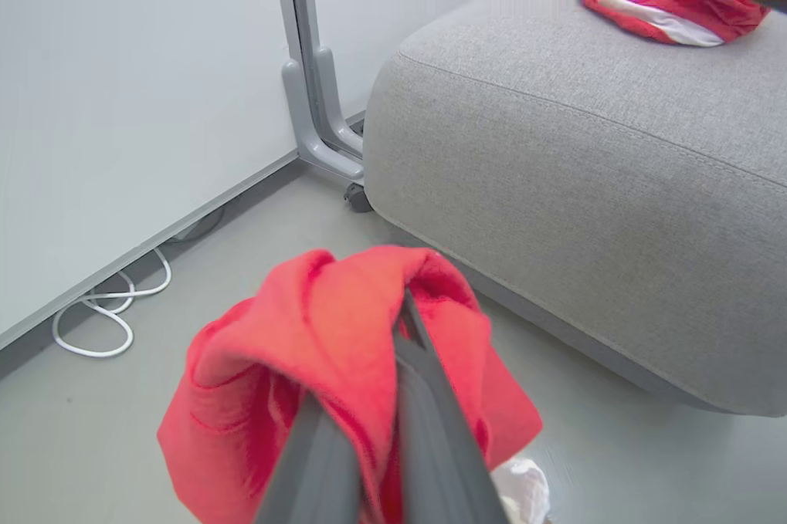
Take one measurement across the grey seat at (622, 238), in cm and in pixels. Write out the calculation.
Physical span ≈ 36.9 cm
Edge pixels: (615, 371), (635, 37)
Span in pixels = √((635 - 615)² + (371 - 37)²) = 335 px
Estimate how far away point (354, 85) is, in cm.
81.7
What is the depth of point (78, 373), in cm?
54.6
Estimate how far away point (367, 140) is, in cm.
51.7
